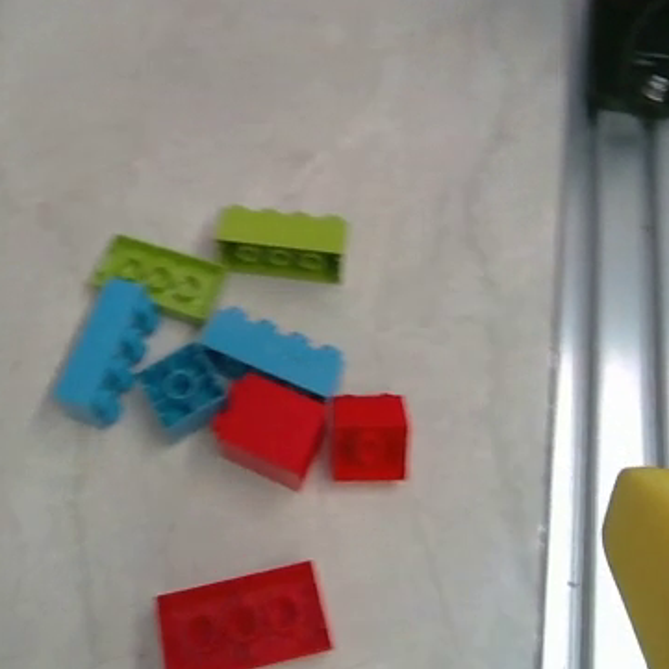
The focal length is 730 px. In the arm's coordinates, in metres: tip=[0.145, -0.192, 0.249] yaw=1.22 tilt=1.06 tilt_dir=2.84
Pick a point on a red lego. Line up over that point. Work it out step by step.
Red lego: at (260, 619)
Where the gripper would land: (292, 653)
Gap right in the image ~ -0.011 m
Gap up in the image ~ 0.011 m
Image right, in the arm's axes = (cos(yaw), sin(yaw)) = (cos(1.22), sin(1.22)) = (0.344, 0.939)
Image up, in the arm's axes = (-sin(yaw), cos(yaw)) = (-0.939, 0.344)
Move = gap right * image right + gap up * image up = -0.011 * (0.344, 0.939) + 0.011 * (-0.939, 0.344) = (-0.014, -0.007) m
Target = tip + move = (0.145, -0.192) + (-0.014, -0.007) = (0.131, -0.199) m
Distance to move = sqrt((-0.014)**2 + (-0.007)**2) = 0.016 m
Already lined up (within 0.02 m)? 0.016 < 0.02, so yes
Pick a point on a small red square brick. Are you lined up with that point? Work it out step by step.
Small red square brick: at (269, 430)
Where the gripper would land: (292, 653)
Gap right in the image ~ -0.005 m
Gap up in the image ~ 0.081 m
Image right, in the arm's axes = (cos(yaw), sin(yaw)) = (cos(1.22), sin(1.22)) = (0.344, 0.939)
Image up, in the arm's axes = (-sin(yaw), cos(yaw)) = (-0.939, 0.344)
Move = gap right * image right + gap up * image up = -0.005 * (0.344, 0.939) + 0.081 * (-0.939, 0.344) = (-0.078, 0.023) m
Target = tip + move = (0.145, -0.192) + (-0.078, 0.023) = (0.067, -0.169) m
Distance to move = sqrt((-0.078)**2 + 0.023**2) = 0.081 m
Lined up (within 0.02 m)? 0.081 >= 0.02, so no
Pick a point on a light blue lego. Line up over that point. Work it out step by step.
Light blue lego: at (239, 343)
Where the gripper would land: (292, 653)
Gap right in the image ~ -0.016 m
Gap up in the image ~ 0.121 m
Image right, in the arm's axes = (cos(yaw), sin(yaw)) = (cos(1.22), sin(1.22)) = (0.344, 0.939)
Image up, in the arm's axes = (-sin(yaw), cos(yaw)) = (-0.939, 0.344)
Move = gap right * image right + gap up * image up = -0.016 * (0.344, 0.939) + 0.121 * (-0.939, 0.344) = (-0.119, 0.027) m
Target = tip + move = (0.145, -0.192) + (-0.119, 0.027) = (0.026, -0.165) m
Distance to move = sqrt((-0.119)**2 + 0.027**2) = 0.122 m
Already lined up (within 0.02 m)? 0.122 >= 0.02, so no
